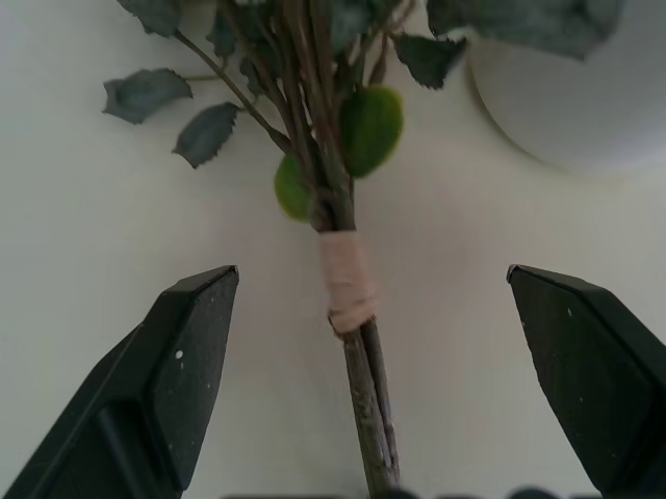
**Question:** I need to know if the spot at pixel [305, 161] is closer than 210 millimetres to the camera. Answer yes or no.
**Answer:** Yes

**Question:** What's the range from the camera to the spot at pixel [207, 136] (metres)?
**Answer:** About 0.158 metres

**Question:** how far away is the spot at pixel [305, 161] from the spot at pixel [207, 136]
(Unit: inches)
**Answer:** About 1.9 inches

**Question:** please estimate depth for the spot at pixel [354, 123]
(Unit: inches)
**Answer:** About 5.3 inches

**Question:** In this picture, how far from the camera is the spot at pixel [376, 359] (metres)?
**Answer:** About 0.125 metres

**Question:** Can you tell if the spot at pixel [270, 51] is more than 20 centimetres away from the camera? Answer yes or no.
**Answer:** No

